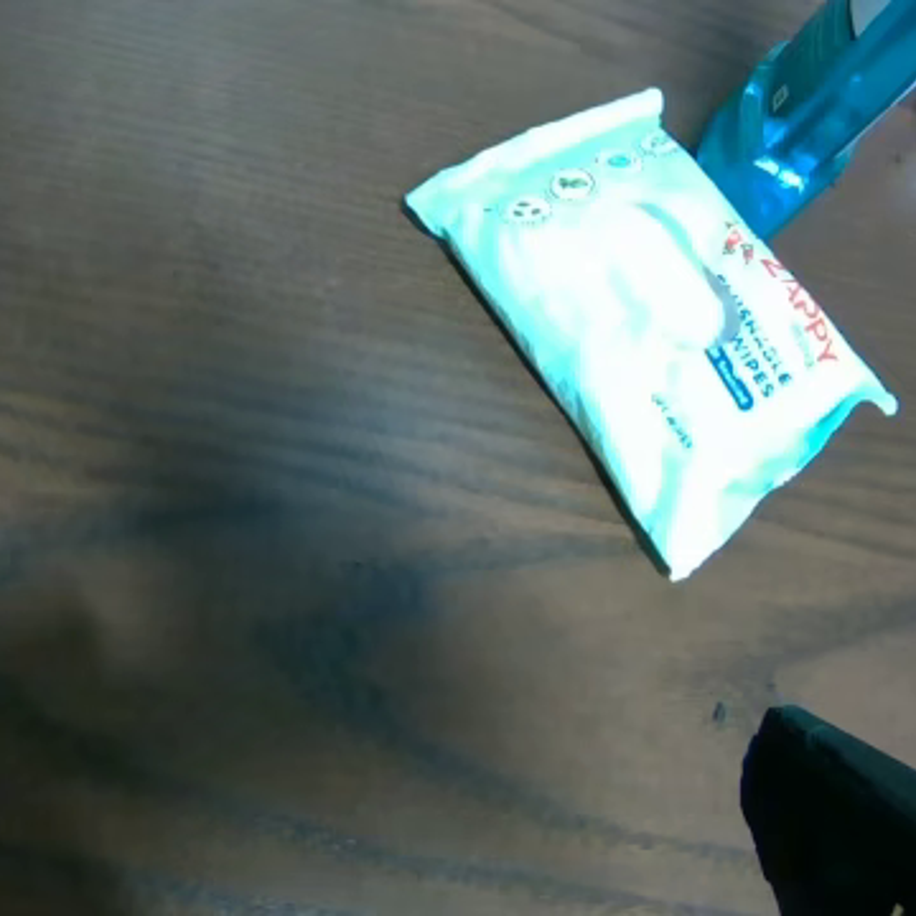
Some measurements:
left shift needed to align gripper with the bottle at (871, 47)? No
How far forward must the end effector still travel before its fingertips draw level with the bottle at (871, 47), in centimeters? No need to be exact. Approximately 17 centimeters
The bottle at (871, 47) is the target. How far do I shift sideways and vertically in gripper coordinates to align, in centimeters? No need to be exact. Right by 14 centimeters / up by 8 centimeters
